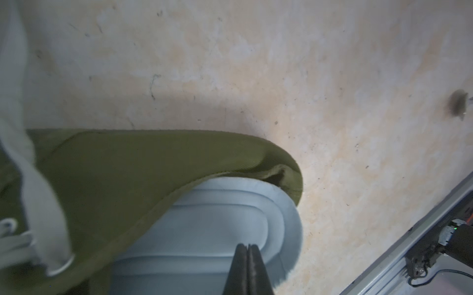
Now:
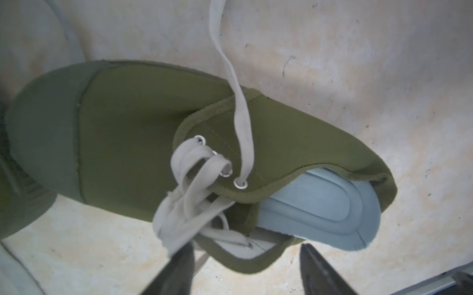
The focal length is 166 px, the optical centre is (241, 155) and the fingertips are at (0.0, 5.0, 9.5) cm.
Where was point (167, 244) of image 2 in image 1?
out of view
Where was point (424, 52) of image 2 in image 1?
[307, 32]
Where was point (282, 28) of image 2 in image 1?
[128, 46]
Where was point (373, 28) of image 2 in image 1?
[241, 21]
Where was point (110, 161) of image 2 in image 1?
out of view
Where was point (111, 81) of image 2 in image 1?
out of view
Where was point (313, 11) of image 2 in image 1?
[161, 19]
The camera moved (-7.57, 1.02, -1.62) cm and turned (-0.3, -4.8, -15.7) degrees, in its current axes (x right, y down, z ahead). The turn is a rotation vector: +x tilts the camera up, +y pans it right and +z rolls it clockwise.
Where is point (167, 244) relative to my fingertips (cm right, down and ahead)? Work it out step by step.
Same point in image 1: out of view, so can't triangulate
Estimated depth ≈ 8.3 cm
Right of the camera ≈ -3.7 cm
Down from the camera ≈ 4.2 cm
From the fingertips = (right, down, depth) − fingertips = (-3.7, 4.2, 8.3) − (0.0, 5.0, 9.5) = (-3.7, -0.8, -1.2) cm
Between the fingers? maybe
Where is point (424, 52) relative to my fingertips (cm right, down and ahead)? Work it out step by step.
Same point in image 1: (307, 32)
Lens distortion: small
With the camera's turn undone = (307, 32) rotated by (0.3, 4.8, 15.7) degrees = (357, 50)
Parallax in x = 357 − 424 = -67 px
Pixels from centre = 357 − 241 = 116 px
Depth = (focal length × move right − pixels from centre × move ahead) / parallax = (166 × (-7.57) − 116 × (-1.62)) / (-67) = (-1256.62 − (-187.92)) / (-67) = -1068.7 / (-67) = 16.0 cm
Right of the camera ≈ 17.7 cm
Down from the camera ≈ -9.5 cm
From the fingertips = (right, down, depth) − fingertips = (17.7, -9.5, 16.0) − (0.0, 5.0, 9.5) = (17.7, -14.5, 6.5) cm
Between the fingers? no
